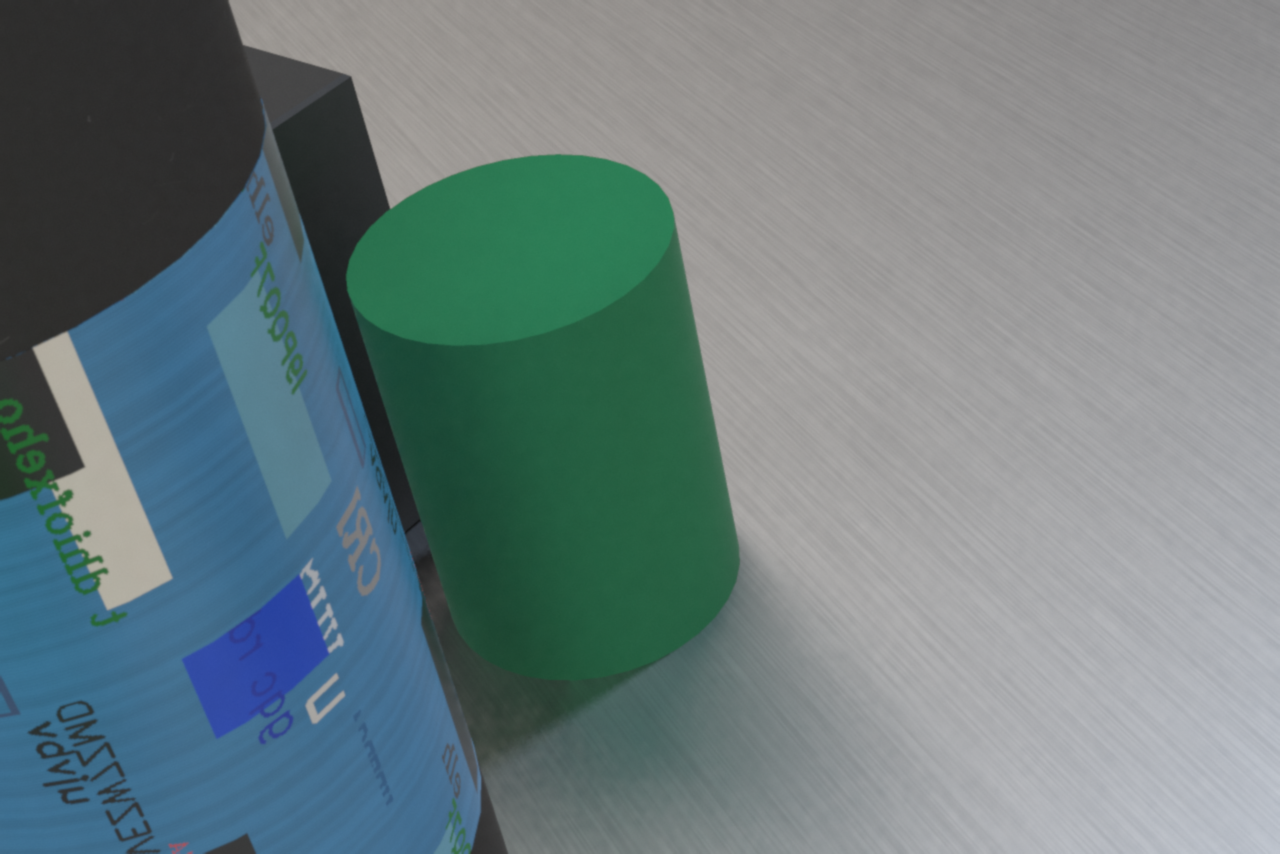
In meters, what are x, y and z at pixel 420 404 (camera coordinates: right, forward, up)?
(-0.036, 0.341, 0.004)

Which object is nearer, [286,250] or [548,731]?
[286,250]

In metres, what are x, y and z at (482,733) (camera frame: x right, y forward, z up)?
(-0.028, 0.366, -0.054)

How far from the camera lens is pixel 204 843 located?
0.251 m

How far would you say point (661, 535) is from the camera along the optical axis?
359 millimetres

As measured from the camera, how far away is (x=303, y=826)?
0.258 metres

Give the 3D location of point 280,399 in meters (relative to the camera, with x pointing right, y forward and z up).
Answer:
(-0.041, 0.235, 0.003)

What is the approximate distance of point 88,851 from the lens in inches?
9.75

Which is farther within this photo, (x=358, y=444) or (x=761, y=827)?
(x=761, y=827)

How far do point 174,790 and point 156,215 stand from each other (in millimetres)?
72

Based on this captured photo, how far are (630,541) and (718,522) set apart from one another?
0.024 meters

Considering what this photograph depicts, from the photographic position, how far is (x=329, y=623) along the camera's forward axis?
0.251 m

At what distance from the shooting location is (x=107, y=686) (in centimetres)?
23.3

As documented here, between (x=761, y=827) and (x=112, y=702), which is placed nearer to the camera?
(x=112, y=702)

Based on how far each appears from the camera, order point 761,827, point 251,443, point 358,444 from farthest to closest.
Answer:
point 761,827
point 358,444
point 251,443

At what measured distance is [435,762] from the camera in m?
0.280

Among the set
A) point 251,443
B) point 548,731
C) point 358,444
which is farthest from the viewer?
point 548,731

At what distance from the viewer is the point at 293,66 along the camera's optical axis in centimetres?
37.1

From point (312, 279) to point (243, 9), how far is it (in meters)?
0.392

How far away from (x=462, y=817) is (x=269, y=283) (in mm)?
92

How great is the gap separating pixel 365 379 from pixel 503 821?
90 mm

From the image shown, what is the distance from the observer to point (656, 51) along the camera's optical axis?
0.551 meters
